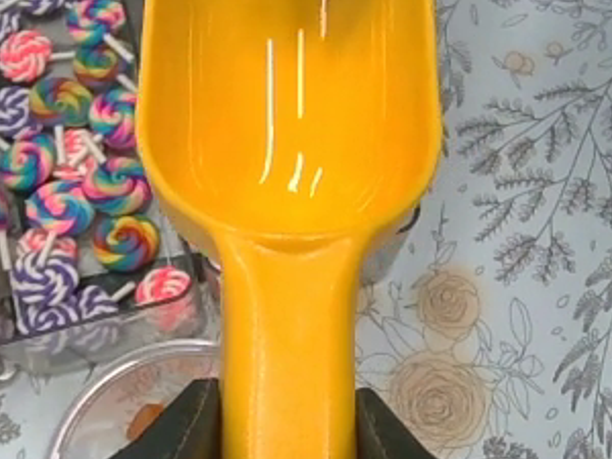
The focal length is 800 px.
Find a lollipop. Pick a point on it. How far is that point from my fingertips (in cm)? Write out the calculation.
Where the fingertips would meet: at (282, 402), depth ~ 14.9 cm
Lollipop: at (127, 241), depth ~ 33.0 cm
Ahead = object depth - fingertip depth = 33.0 - 14.9 = 18.1 cm
Right of the fingertips ~ -6.5 cm
Down from the fingertips ~ -4.4 cm
Straight-line distance = sqrt(ahead**2 + right**2 + down**2) = sqrt(18.1**2 + (-6.5)**2 + (-4.4)**2) = 19.7 cm
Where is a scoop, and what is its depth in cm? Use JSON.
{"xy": [290, 119], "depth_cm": 17.2}
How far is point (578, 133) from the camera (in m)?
0.356
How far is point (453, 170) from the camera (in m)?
0.350
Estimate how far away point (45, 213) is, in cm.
33.0
